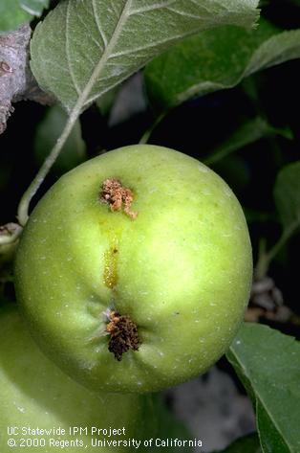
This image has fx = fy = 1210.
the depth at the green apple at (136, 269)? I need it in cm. Around 26.4 centimeters.
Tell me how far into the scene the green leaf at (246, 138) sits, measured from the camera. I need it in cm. Roughly 39.7 centimeters from the viewpoint.
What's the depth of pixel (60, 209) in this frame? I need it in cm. That's 27.5 centimeters.
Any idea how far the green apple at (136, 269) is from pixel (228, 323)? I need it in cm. It comes to 2.6 centimeters.
